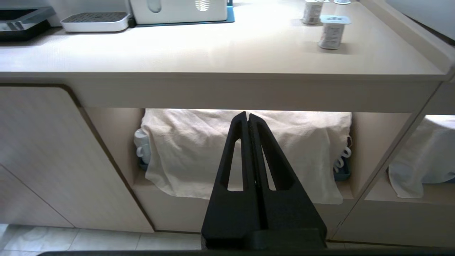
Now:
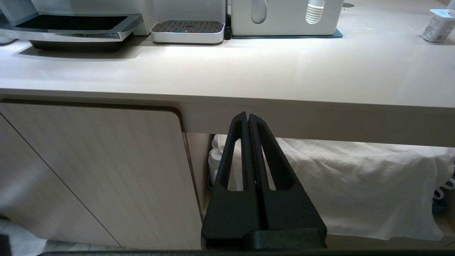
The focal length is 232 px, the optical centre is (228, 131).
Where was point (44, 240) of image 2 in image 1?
[5, 225]
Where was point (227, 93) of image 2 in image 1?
[101, 69]
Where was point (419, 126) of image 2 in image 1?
[262, 92]
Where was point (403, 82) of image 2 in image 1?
[254, 56]
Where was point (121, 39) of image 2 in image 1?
[24, 28]
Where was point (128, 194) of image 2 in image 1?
[58, 170]
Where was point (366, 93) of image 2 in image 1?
[216, 65]
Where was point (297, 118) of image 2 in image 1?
[162, 89]
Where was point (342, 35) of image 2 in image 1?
[234, 20]
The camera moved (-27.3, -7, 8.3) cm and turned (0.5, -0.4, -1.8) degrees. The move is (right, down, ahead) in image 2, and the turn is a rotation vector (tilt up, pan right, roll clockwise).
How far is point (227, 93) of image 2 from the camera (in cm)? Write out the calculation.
Same point in image 1: (101, 69)
Lens distortion: small
Corrected for the turn = (101, 69) rotated by (-0.5, 0.4, 1.8) degrees = (105, 67)
Shift in x = 105 - 227 = -122 px
Pixels from centre = 105 - 228 = -123 px
Depth = (focal length · move right - pixels from centre · move ahead) / shift = (232 · (-27.3) - (-123) · 8.3) / (-122) = (-6333.6 - (-1020.9)) / (-122) = -5312.7 / (-122) = 43.5 cm
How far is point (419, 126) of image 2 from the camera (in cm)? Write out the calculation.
Same point in image 1: (262, 92)
Lens distortion: small
Corrected for the turn = (262, 92) rotated by (-0.5, 0.4, 1.8) degrees = (265, 95)
Shift in x = 265 - 419 = -154 px
Pixels from centre = 265 - 228 = 37 px
Depth = (focal length · move right - pixels from centre · move ahead) / shift = (232 · (-27.3) - 37 · 8.3) / (-154) = (-6333.6 - 307.1) / (-154) = -6640.7 / (-154) = 43.1 cm
